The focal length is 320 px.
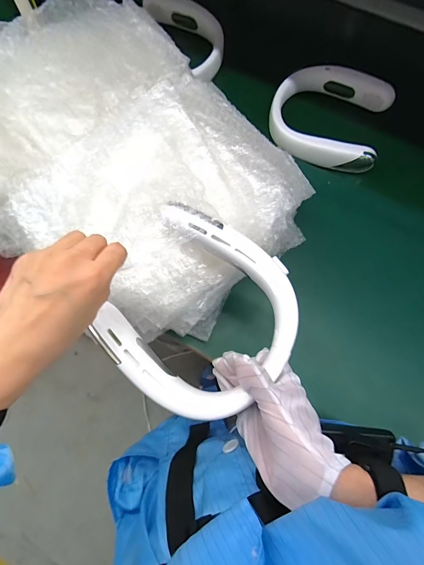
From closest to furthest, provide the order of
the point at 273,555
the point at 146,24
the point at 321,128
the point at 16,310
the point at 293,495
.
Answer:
1. the point at 273,555
2. the point at 16,310
3. the point at 293,495
4. the point at 146,24
5. the point at 321,128

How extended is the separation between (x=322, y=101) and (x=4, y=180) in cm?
57.8

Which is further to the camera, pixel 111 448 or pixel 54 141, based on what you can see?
pixel 111 448

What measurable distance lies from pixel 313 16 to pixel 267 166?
115.1 cm

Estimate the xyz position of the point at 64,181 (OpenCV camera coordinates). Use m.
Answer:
(-0.185, -0.126, 0.398)

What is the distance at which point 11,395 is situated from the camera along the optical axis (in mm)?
203

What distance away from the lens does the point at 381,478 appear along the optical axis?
0.771 feet

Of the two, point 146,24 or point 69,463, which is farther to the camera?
point 69,463

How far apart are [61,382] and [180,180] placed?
110.7 centimetres

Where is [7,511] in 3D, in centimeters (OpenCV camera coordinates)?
(-69.0, 77.4, 107.2)

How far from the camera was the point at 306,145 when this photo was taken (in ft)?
1.84

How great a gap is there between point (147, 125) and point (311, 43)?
3.928 feet

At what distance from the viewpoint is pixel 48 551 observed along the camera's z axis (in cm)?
107.4

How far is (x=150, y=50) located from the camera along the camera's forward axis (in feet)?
1.63

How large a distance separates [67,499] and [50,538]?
11.9cm

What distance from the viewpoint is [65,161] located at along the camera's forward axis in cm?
40.0

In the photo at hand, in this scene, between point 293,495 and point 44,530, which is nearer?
point 293,495

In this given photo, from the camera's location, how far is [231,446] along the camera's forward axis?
13.74 inches

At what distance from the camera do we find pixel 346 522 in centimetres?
18.0

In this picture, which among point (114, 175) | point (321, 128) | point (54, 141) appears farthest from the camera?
point (321, 128)

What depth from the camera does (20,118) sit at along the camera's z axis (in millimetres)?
449

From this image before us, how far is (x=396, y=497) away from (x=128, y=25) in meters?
0.67

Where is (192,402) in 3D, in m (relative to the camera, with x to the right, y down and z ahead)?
(-0.019, 0.113, 0.300)
